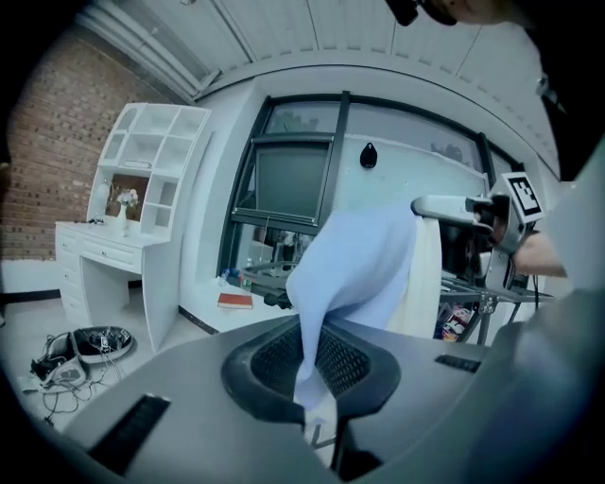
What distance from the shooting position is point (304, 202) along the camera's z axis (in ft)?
4.171

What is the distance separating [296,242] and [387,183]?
0.952 m

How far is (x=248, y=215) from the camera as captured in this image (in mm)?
1253

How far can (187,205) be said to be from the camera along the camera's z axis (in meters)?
1.070

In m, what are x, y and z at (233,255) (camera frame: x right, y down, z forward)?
(-0.778, 0.137, 1.446)

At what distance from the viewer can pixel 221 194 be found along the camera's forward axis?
1.167 meters

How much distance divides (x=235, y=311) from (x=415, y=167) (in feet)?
6.227

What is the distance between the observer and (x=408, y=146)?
101.9cm

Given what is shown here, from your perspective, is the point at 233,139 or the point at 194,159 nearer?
the point at 194,159

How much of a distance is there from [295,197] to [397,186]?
907 millimetres

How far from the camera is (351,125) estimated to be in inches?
45.60

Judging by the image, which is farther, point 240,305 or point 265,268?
point 265,268

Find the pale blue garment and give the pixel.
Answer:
(354, 266)

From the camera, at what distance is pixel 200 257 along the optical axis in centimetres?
107.2

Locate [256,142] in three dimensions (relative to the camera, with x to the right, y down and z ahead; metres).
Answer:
(-0.511, -1.041, 1.258)

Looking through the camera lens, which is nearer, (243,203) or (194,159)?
(194,159)

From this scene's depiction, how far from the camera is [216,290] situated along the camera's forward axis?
3.651 feet

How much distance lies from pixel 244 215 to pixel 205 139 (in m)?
0.834
